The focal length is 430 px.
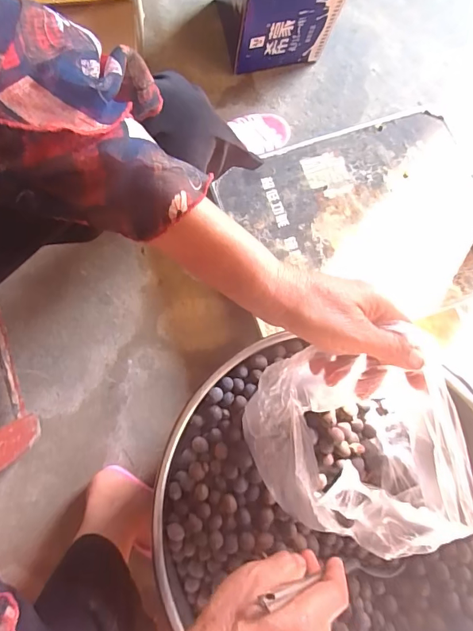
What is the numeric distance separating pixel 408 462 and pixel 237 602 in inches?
7.53

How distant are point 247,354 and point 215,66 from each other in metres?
0.60

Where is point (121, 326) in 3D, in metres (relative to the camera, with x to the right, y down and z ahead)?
(-0.194, 0.014, 0.712)

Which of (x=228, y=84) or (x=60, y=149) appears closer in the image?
(x=60, y=149)

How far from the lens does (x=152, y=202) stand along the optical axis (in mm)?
270

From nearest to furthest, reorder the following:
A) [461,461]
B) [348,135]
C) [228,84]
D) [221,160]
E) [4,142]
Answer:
[4,142] < [461,461] < [221,160] < [348,135] < [228,84]

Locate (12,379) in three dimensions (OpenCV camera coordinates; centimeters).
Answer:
(-34.1, 9.3, 64.2)

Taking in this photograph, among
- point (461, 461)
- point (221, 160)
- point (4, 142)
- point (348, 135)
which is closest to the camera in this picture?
point (4, 142)

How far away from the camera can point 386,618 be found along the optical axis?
1.525 ft

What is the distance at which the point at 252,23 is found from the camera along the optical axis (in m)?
0.63

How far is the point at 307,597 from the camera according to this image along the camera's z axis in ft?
1.12

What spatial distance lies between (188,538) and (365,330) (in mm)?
260

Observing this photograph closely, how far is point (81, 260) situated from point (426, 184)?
57.4cm

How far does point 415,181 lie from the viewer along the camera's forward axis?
2.242ft

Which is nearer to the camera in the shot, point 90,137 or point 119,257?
point 90,137

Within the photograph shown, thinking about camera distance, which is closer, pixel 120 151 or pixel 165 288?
pixel 120 151

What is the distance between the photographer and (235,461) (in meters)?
0.42

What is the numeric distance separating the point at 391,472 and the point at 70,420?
1.585 feet

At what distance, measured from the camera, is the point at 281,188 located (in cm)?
65.9

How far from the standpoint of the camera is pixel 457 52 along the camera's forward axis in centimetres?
78.3

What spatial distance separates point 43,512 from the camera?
68.0cm

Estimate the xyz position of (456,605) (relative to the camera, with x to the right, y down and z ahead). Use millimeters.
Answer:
(187, 246, 450)

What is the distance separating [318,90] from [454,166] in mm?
279
